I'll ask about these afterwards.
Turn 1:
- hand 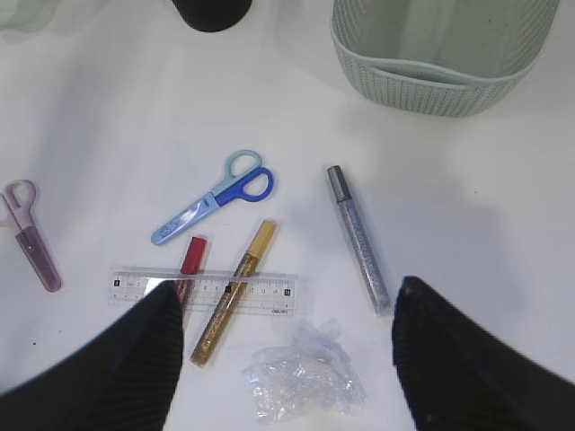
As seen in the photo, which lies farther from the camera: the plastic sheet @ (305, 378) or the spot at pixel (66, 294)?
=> spot at pixel (66, 294)
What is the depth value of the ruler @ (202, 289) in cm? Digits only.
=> 37.4
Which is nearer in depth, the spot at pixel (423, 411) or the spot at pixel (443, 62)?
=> spot at pixel (423, 411)
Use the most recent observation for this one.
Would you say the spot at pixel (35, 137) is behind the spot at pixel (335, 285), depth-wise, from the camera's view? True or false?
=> true
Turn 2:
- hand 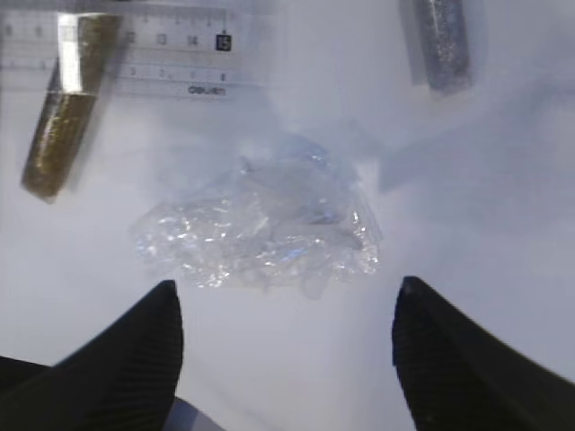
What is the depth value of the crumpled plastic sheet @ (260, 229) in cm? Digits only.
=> 18.1
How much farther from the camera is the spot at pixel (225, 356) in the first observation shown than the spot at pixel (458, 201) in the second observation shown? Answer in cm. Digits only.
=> 19.4
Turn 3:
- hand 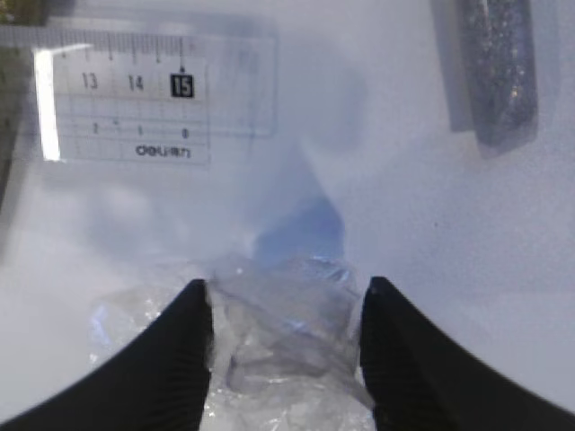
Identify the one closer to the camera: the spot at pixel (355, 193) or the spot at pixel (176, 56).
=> spot at pixel (176, 56)
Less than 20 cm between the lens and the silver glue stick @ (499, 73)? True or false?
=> true
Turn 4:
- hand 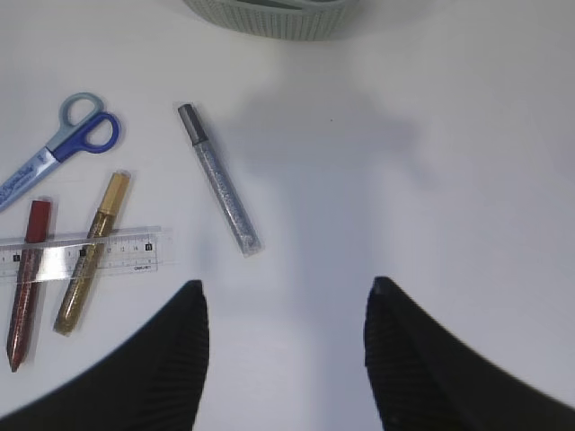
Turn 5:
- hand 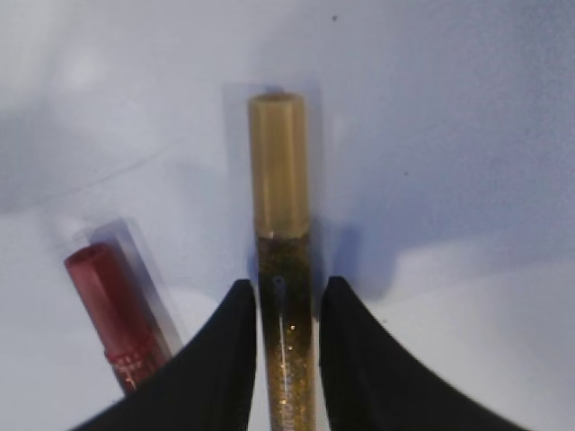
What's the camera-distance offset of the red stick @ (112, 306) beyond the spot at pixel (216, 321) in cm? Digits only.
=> 2.6
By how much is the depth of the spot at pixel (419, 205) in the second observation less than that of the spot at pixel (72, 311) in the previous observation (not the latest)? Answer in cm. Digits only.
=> 16.6
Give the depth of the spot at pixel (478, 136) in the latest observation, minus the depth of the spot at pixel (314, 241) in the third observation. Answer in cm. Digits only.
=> -2.8
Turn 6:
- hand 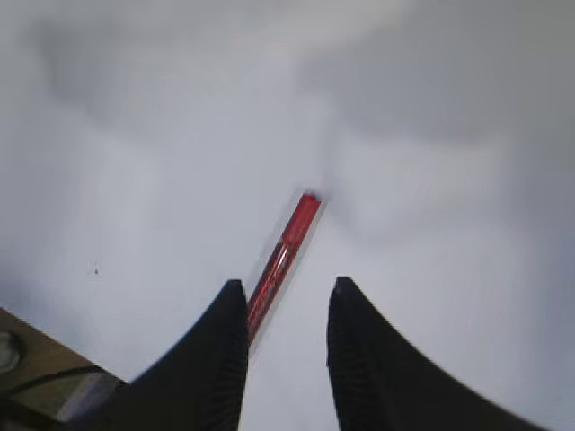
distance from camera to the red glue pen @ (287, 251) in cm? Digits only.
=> 28.4
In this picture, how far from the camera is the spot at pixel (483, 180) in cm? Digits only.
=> 26.1
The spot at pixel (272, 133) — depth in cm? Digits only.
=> 29.3
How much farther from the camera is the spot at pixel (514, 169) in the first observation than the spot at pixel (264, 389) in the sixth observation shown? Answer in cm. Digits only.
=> 5.6
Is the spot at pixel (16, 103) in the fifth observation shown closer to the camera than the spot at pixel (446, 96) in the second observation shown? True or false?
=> true
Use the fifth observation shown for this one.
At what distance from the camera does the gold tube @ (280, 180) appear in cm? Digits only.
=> 9.8
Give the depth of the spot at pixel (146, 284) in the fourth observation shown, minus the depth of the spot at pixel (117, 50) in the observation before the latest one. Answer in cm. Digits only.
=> 25.0
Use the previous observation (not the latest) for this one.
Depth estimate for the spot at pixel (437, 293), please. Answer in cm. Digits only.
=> 11.9
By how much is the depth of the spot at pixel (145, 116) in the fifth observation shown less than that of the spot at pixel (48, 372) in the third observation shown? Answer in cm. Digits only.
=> 5.0
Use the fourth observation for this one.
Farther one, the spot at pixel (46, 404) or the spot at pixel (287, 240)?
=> spot at pixel (287, 240)
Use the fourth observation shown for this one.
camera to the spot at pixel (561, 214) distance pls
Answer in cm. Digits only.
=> 35.4
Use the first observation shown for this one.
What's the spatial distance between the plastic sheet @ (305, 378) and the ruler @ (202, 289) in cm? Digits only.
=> 11.1
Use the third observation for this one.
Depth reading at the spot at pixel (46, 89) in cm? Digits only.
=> 10.4
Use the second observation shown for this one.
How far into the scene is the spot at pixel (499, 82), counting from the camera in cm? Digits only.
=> 15.5
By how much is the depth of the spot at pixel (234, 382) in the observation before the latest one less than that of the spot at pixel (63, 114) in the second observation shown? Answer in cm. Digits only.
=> 7.4
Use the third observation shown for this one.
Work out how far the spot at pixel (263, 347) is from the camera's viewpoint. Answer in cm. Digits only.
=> 11.3
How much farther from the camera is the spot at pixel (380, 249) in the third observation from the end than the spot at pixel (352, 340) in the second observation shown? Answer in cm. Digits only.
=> 15.4
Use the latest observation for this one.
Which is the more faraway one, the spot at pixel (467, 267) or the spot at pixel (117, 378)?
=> spot at pixel (117, 378)
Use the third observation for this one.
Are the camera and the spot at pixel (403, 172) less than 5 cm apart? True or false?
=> false
